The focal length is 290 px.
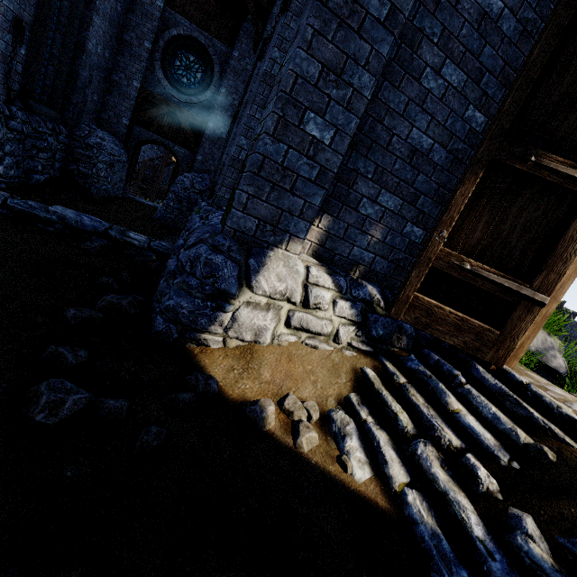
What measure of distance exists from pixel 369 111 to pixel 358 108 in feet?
1.35

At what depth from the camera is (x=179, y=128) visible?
501 inches

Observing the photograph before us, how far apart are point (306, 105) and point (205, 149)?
39.5ft

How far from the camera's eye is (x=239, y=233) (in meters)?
2.90

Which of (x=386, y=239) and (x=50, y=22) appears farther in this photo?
(x=50, y=22)

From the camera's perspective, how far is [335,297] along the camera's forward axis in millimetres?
3404

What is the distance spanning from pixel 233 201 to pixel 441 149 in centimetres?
262

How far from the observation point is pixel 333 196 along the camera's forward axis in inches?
132

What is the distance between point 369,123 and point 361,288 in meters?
1.87

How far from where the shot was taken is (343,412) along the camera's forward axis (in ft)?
8.97

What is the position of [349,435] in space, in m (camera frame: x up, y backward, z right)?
(-1.29, -2.52, 0.53)

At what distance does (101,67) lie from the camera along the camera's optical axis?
34.4ft

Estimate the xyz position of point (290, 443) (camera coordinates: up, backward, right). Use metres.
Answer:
(-1.20, -2.25, 0.02)

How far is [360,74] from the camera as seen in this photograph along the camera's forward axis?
2.72 m

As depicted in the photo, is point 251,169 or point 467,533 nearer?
point 467,533

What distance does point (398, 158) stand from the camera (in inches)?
134

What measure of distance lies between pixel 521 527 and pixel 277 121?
3.63 metres

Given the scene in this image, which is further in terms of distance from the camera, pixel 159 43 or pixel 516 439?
pixel 159 43

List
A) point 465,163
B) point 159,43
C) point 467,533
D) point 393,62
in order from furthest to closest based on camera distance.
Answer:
point 159,43 > point 465,163 > point 393,62 > point 467,533

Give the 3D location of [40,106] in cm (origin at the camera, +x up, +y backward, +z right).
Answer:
(456, -724, -623)

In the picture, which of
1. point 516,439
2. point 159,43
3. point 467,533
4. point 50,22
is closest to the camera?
point 467,533

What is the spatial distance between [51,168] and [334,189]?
9391 millimetres

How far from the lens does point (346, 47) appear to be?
2.61 meters
